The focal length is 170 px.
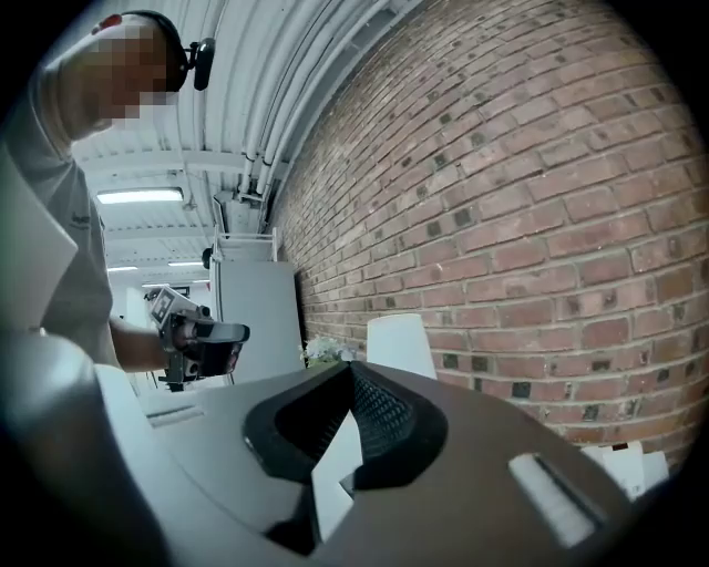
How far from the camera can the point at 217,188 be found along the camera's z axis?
5.949 ft

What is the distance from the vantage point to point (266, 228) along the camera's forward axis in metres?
2.58

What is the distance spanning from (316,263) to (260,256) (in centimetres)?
139.7

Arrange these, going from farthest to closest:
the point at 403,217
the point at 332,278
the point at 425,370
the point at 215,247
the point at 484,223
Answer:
the point at 215,247, the point at 332,278, the point at 403,217, the point at 484,223, the point at 425,370

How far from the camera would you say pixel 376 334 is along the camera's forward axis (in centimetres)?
31.9

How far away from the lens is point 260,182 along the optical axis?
4.865 ft

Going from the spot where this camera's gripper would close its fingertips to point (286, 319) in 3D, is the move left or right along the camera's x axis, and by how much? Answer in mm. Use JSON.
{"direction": "left", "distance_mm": 453}

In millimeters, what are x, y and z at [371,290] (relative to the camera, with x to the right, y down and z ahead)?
(66, 34, 623)

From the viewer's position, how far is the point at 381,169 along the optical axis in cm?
53.6

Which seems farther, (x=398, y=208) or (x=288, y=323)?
(x=288, y=323)

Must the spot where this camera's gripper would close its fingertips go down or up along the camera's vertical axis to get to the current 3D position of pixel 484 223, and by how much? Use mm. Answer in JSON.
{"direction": "up", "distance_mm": 183}

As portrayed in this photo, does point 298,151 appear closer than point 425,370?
No

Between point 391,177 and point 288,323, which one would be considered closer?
point 391,177

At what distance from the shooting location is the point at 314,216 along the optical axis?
1.01m

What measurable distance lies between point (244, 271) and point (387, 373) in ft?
3.69

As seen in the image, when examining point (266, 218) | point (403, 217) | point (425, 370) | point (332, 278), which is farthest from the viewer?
point (266, 218)

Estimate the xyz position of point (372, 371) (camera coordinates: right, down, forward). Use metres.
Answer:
(0.011, 0.055, 0.095)

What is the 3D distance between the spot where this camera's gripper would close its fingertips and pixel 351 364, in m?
0.006

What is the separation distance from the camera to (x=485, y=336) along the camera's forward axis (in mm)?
316

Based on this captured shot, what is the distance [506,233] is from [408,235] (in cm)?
26.1

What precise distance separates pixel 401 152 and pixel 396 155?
0.02m

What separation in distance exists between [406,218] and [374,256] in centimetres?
17.6

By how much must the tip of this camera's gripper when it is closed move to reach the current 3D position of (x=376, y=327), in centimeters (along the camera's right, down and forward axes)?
(5.0, 3.7, 21.5)

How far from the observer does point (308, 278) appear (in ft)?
3.69

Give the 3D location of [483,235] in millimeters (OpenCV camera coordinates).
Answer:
(288, -103, 312)

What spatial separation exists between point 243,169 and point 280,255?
1.04 m

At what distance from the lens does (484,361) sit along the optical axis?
314 mm
